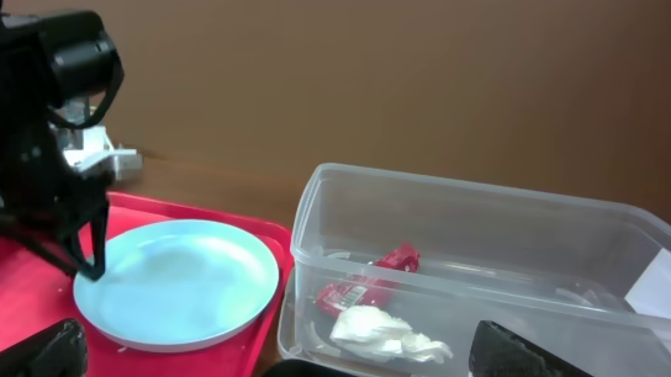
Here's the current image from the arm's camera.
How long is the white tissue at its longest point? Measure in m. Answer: around 0.071 m
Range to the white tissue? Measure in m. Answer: Somewhere near 0.295 m.
